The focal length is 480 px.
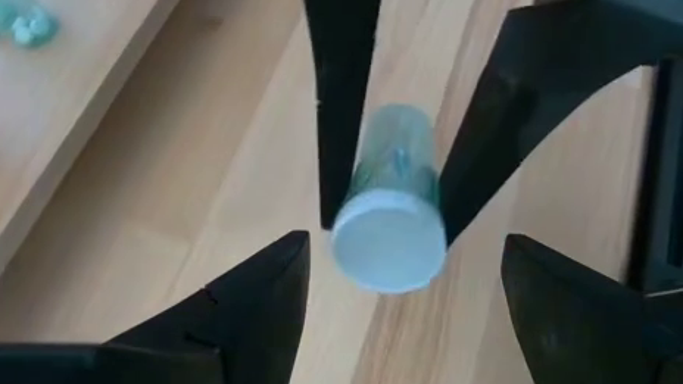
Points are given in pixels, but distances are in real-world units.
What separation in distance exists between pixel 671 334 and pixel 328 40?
3.24 inches

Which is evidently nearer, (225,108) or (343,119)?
(343,119)

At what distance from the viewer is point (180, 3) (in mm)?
294

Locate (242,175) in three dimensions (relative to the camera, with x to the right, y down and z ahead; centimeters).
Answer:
(-5.0, -0.8, 24.4)

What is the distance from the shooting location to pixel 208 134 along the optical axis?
0.842ft

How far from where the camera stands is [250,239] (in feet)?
0.760

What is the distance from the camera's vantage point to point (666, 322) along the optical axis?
0.061 m

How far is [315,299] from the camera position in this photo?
21.7 centimetres

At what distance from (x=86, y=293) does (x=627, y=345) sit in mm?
239

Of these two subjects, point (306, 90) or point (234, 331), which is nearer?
point (234, 331)

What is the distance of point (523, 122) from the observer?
110mm

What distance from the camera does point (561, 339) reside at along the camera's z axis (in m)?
0.079

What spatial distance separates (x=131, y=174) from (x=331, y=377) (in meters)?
0.147

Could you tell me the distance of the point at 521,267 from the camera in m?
0.093

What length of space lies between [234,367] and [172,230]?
0.190 m

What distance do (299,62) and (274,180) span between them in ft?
0.232

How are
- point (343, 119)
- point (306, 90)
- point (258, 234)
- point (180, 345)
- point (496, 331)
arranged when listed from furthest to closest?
1. point (306, 90)
2. point (258, 234)
3. point (496, 331)
4. point (343, 119)
5. point (180, 345)

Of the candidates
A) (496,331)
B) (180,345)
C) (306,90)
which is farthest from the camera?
(306,90)

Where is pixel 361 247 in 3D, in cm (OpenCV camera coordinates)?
(0.5, 1.3, 11.3)

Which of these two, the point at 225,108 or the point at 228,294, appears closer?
the point at 228,294

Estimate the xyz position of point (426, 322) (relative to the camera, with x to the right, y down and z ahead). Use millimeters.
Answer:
(36, 56, 205)

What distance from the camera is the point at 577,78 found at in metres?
0.101

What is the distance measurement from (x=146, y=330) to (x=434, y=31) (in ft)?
0.762
